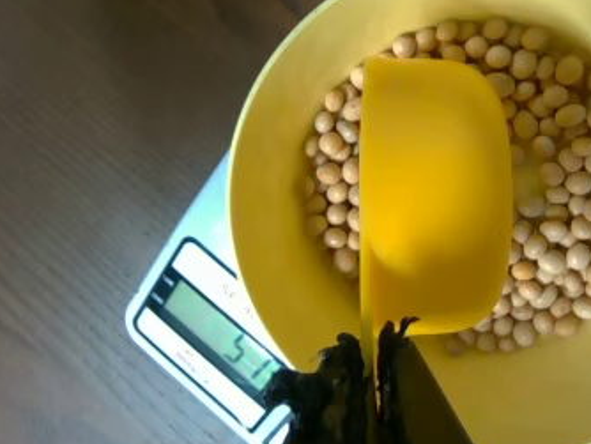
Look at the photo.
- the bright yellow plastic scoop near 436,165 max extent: 58 mm.
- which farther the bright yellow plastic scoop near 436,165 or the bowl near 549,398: The bowl.
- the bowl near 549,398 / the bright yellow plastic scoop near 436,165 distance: 76 mm.
